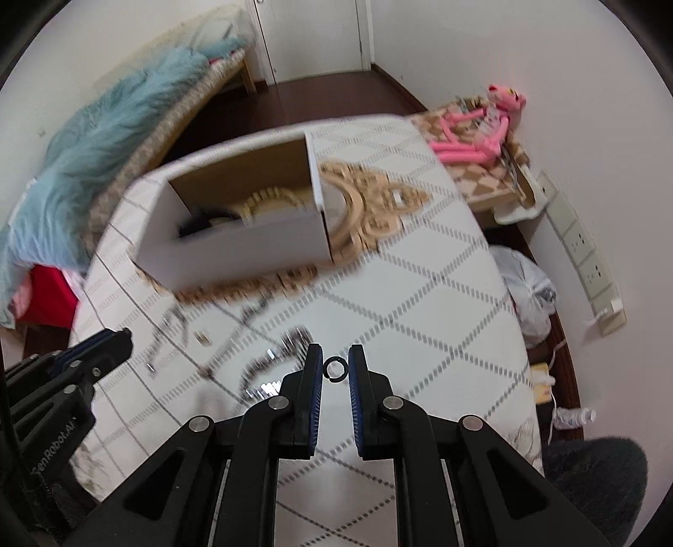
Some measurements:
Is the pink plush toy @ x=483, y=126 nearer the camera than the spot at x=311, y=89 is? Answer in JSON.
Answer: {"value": true}
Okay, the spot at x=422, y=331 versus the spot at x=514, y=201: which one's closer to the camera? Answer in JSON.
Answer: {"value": "spot at x=422, y=331"}
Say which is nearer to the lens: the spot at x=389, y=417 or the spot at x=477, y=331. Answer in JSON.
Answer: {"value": "spot at x=389, y=417"}
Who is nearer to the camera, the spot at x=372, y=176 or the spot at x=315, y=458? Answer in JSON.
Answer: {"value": "spot at x=315, y=458"}
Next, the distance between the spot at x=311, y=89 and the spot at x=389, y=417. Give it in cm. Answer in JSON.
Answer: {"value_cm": 216.7}
